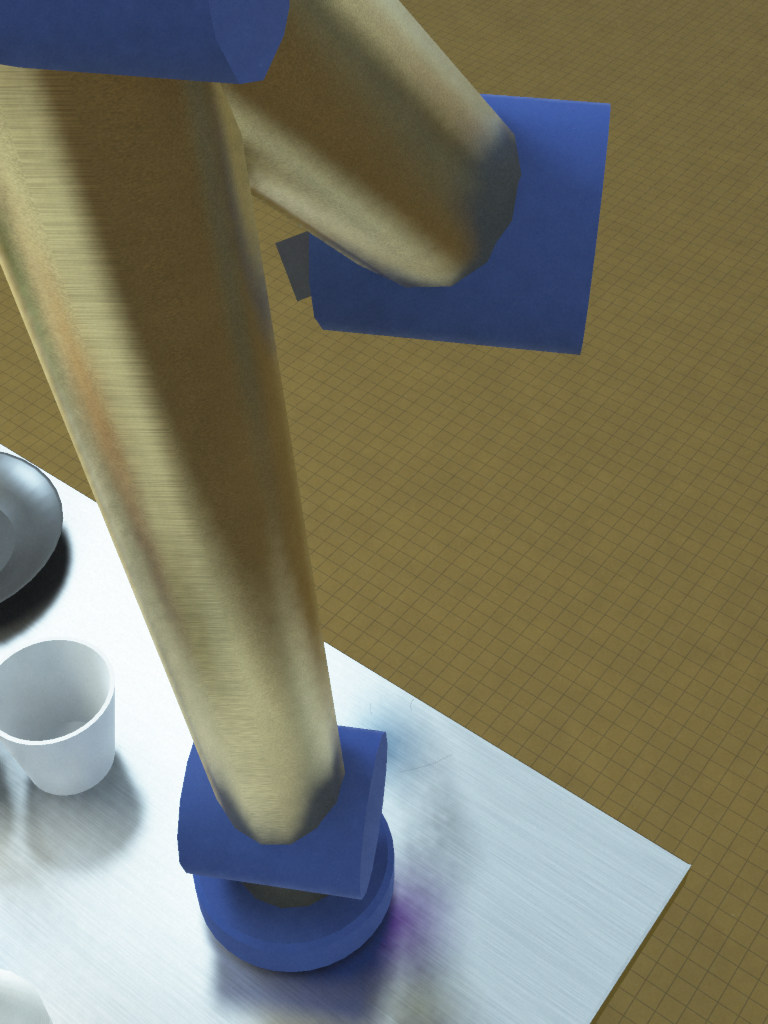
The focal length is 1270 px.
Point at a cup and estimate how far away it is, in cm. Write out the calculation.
Location: (56, 706)
Edge pixels: (57, 636), (57, 794)
Apparent size = 794 − 636 = 158 px
Actual size ≈ 10.8 cm
Distance = focal length × actual size / apparent size = 1270 × 10.8 / 158 = 86.8 cm
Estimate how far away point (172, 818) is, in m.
0.867
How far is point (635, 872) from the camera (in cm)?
83.7
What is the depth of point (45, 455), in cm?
231.6
